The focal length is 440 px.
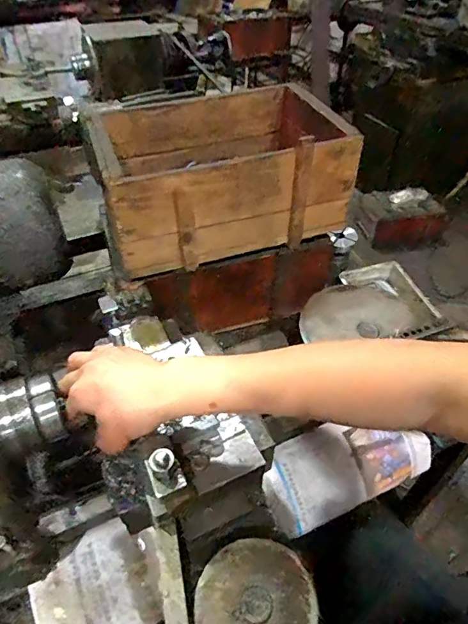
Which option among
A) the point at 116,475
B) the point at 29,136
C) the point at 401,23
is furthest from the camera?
the point at 401,23

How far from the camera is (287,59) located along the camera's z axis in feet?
7.30

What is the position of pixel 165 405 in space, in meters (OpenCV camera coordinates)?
(-0.057, 0.077, 0.364)

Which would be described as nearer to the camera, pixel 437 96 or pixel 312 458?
pixel 312 458

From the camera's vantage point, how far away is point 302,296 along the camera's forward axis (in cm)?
78.5

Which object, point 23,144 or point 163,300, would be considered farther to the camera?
point 23,144

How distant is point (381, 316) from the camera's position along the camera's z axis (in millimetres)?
643

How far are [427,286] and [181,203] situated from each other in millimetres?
1617

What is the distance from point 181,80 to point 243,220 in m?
0.77

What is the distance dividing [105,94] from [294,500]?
1146 mm

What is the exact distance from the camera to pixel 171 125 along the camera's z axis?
740mm

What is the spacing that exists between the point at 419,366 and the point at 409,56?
7.713 ft

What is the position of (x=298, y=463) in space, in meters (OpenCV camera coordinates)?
(0.087, 0.206, 0.599)

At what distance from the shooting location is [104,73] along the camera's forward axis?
1.18 meters

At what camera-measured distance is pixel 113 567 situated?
0.52 metres

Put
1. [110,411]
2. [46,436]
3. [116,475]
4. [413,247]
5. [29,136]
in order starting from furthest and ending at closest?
[413,247] > [29,136] > [116,475] > [46,436] > [110,411]

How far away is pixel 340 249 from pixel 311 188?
10.17 inches

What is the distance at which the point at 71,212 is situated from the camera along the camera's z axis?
3.727 ft

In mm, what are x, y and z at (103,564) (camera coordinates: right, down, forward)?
(-152, 295, 514)

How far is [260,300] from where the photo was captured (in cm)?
76.9

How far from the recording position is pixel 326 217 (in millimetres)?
674

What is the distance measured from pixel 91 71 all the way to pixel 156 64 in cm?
17.7

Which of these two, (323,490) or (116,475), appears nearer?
(116,475)
